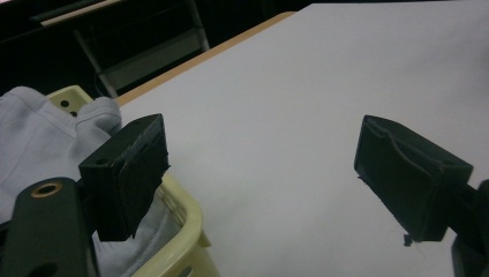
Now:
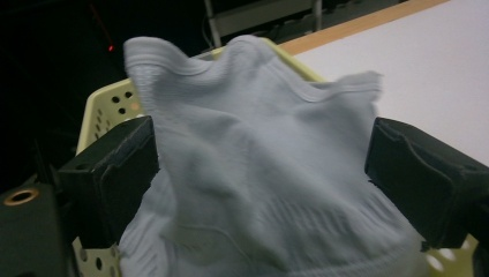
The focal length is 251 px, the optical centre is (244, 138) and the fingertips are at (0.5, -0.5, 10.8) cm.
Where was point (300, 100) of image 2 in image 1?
[71, 139]
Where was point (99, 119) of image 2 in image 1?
out of view
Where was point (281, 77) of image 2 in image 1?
[51, 121]
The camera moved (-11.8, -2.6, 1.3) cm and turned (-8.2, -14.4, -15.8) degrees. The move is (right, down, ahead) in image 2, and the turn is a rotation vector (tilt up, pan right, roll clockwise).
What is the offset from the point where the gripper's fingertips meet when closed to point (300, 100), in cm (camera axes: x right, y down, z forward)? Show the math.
In image 1: (71, 139)
Lens distortion: small
Corrected for the turn = (71, 139) rotated by (8.2, 14.4, 15.8) degrees = (159, 71)
Shift in x = 159 - 300 = -141 px
Pixels from centre = 159 - 244 = -85 px
Depth = (focal length * move right - pixels from centre * move ahead) / shift = (251 * (-11.8) - (-85) * 1.3) / (-141) = (-2961.8 - (-110.5)) / (-141) = -2851.3 / (-141) = 20.2 cm
Right of the camera = (x - centre x) * depth / focal length = (300 - 244) * 20.2 / 251 = 4.5 cm
Down from the camera = (y - centre y) * depth / focal length = (100 - 138) * 20.2 / 251 = -3.1 cm
From the fingertips = (right, down, depth) - fingertips = (4.5, -3.1, 20.2) - (0.5, -0.5, 10.8) = (4.0, -2.6, 9.4) cm
Between the fingers? no
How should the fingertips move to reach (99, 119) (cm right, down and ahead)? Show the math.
In image 1: out of view, so can't triangulate
Depth: about 25.8 cm
Right of the camera = (x - centre x) * depth / focal length = (99 - 244) * 25.8 / 251 = -14.9 cm
Down from the camera = (y - centre y) * depth / focal length = (119 - 138) * 25.8 / 251 = -2.0 cm
From the fingertips = (right, down, depth) - fingertips = (-14.9, -2.0, 25.8) - (0.5, -0.5, 10.8) = (-15.4, -1.5, 15.0) cm
Between the fingers? no
